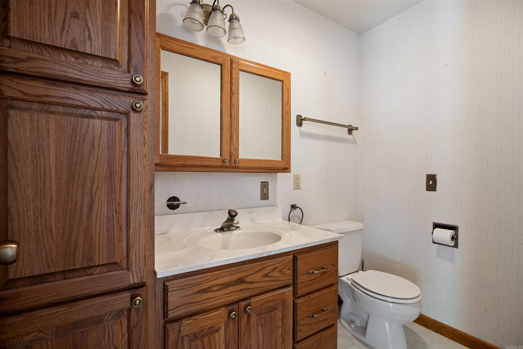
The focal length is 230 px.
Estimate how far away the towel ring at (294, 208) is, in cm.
173.3
